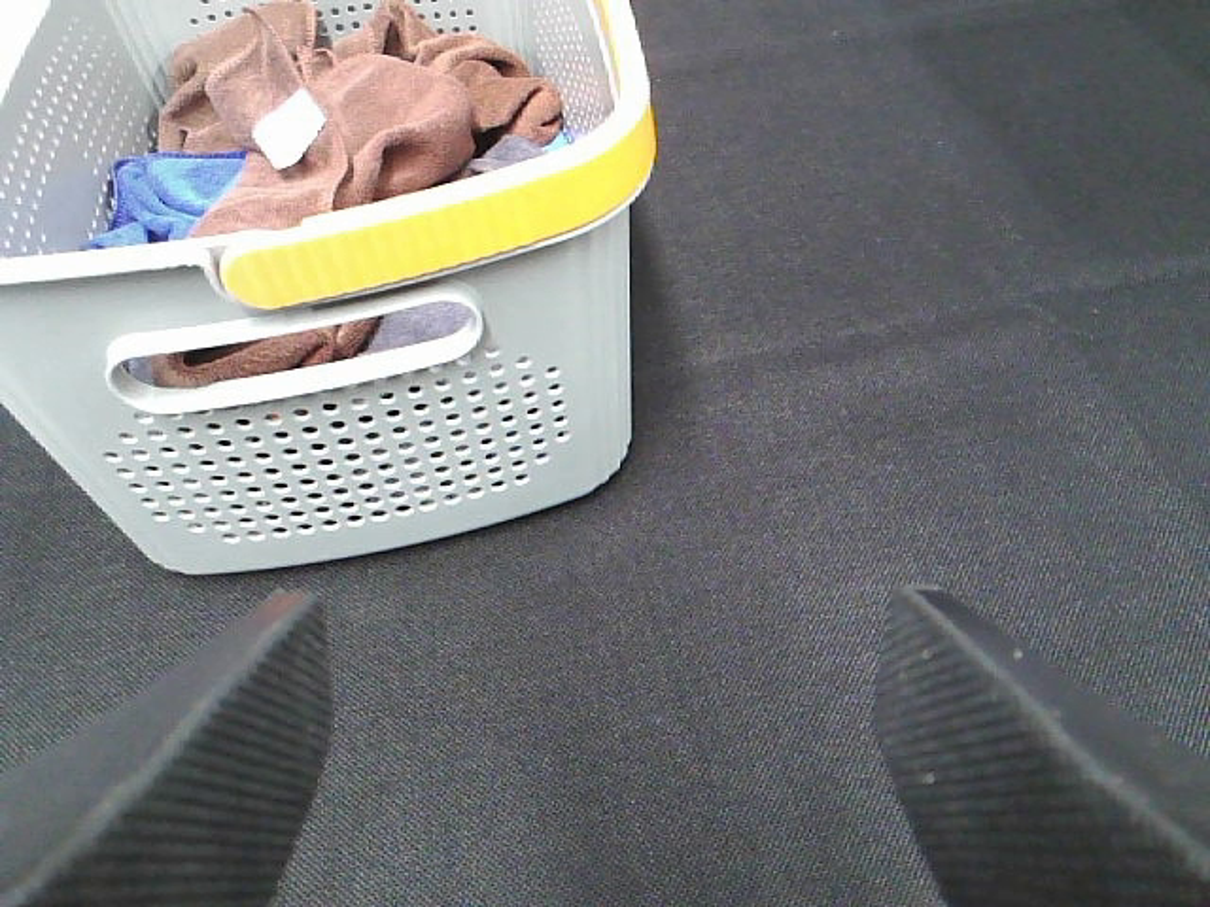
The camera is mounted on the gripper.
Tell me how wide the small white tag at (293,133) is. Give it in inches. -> approximately 1.4 inches
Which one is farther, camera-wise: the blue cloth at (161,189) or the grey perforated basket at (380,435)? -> the blue cloth
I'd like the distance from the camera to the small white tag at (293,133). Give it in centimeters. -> approximately 44.1 centimeters
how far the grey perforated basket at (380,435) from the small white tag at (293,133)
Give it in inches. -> approximately 6.8 inches
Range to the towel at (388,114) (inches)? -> approximately 19.4 inches
